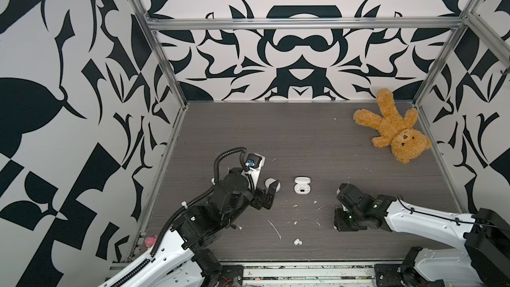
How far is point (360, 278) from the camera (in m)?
0.77
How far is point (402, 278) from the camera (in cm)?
73.8
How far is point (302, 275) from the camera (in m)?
0.77
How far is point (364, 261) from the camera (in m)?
0.79
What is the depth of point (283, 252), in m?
0.81
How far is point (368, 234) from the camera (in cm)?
84.5
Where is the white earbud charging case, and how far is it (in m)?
(302, 186), 0.938 m
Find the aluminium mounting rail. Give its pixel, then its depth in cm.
(280, 277), 76.8 cm
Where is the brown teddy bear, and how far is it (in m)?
(408, 145), 0.983 m
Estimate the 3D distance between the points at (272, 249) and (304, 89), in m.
0.74
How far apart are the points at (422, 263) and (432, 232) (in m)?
0.17
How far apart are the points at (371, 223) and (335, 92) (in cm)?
75.3
